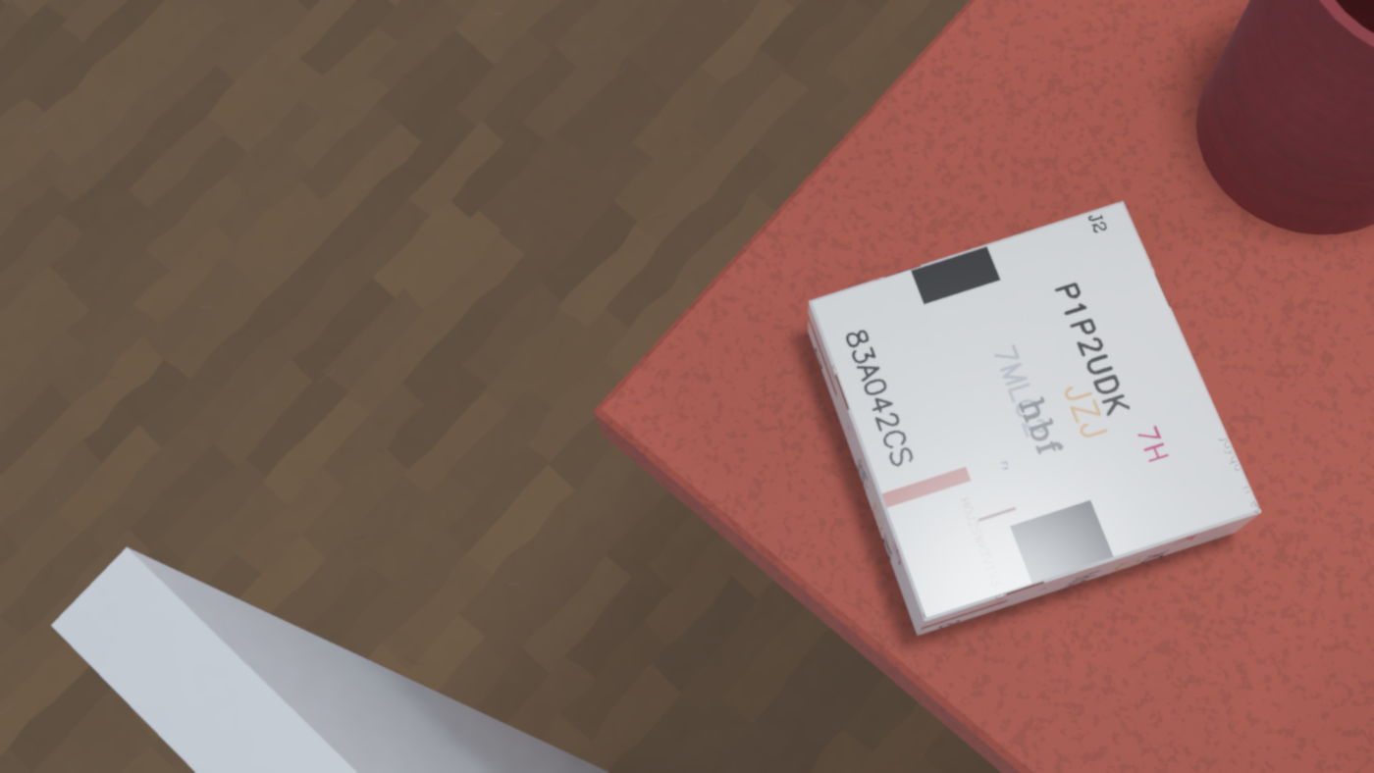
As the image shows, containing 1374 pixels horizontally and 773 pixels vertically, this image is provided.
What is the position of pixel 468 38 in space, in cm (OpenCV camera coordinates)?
(-17.9, -28.5, 123.6)

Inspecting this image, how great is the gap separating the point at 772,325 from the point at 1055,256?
0.271 ft

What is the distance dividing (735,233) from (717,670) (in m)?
0.334

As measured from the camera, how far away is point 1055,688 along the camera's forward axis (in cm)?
40.4

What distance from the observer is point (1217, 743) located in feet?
1.303

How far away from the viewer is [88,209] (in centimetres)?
121.4

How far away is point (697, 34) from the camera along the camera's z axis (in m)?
1.222

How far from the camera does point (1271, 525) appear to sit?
0.413 meters

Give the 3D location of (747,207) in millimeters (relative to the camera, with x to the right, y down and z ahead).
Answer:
(47, -139, 1173)

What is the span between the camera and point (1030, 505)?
0.393 meters

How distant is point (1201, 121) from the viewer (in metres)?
0.444

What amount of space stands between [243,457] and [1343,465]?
2.920 ft

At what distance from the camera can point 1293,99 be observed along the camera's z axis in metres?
0.386

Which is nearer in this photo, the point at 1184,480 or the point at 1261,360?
the point at 1184,480

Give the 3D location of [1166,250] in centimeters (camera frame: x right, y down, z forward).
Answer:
(13.9, -4.0, 43.9)

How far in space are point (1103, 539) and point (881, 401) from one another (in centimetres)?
6.7

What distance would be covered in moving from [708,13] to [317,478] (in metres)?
0.484

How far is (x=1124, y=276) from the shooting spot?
41.0 cm

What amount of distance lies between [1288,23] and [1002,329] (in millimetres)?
103
